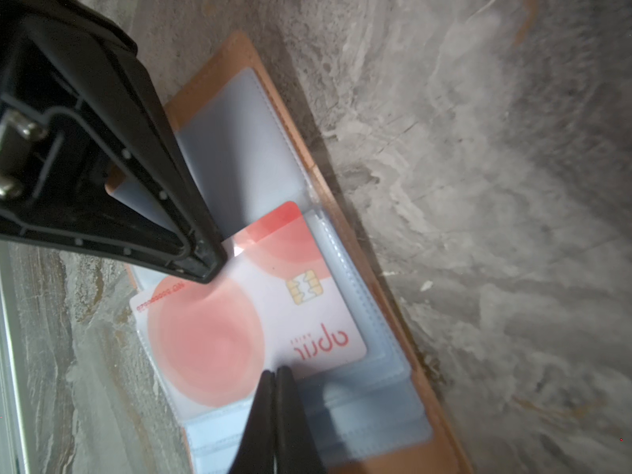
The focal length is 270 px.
Operator: What distance separates pixel column 244, row 135 from the camera (meters)? Digits only.
Robot: 0.103
Operator: Pixel column 324, row 228 or pixel column 34, row 456, farther from camera?
Robot: pixel column 34, row 456
Operator: In terms of depth, which comes first from the camera: pixel column 392, row 25 or pixel column 123, row 273?
Robot: pixel column 392, row 25
Operator: Estimate the camera's range to pixel column 312, row 297. [meters] Digits only.
Robot: 0.089
Operator: Say the depth of pixel column 309, row 314. [meters] Digits only.
Robot: 0.089
